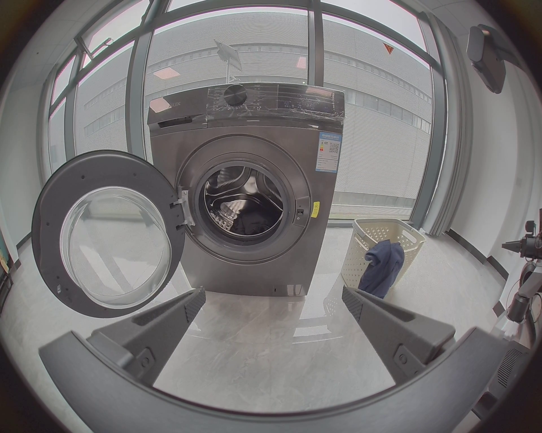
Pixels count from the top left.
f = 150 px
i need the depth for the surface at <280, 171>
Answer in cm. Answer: 41.3 cm.
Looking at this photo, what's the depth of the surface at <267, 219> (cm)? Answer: 60.5 cm.
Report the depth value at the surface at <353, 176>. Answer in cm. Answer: 118.9 cm.
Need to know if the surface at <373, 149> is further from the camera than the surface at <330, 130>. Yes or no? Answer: Yes.
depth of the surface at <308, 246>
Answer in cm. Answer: 51.9 cm.
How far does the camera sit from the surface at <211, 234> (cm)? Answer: 50.8 cm.
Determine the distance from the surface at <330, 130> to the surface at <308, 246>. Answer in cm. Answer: 38.6 cm.
